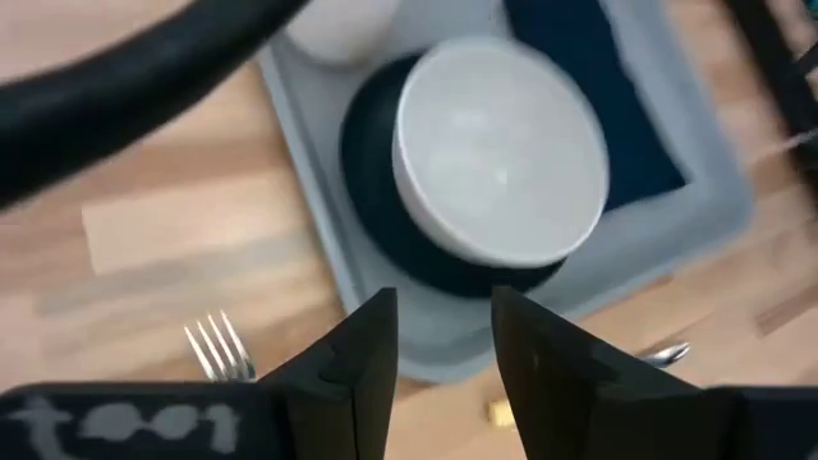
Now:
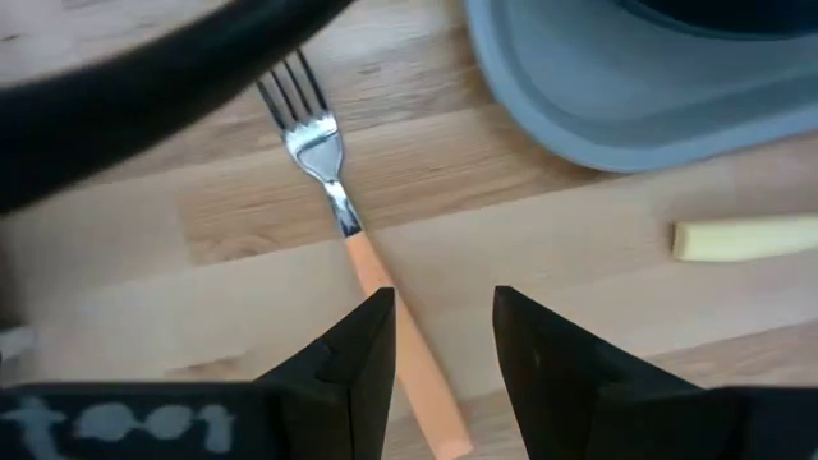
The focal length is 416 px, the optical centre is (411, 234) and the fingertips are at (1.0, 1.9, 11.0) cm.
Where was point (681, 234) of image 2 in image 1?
[492, 411]
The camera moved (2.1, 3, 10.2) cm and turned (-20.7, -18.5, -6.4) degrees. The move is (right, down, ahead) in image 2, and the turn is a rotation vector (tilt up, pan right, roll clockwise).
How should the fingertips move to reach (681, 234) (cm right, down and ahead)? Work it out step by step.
In image 1: (492, 411)
Lens distortion: too large to triangulate
Depth ≈ 18.6 cm
Right of the camera = (x - centre x) · depth / focal length = (681 - 411) · 18.6 / 416 = 12.1 cm
Down from the camera = (y - centre y) · depth / focal length = (234 - 234) · 18.6 / 416 = 0.0 cm
Offset = (right, down, depth) - fingertips = (12.1, 0.0, 18.6) - (1.0, 1.9, 11.0) = (11.1, -1.9, 7.6) cm
If I closed now, would that point be between the fingertips? no
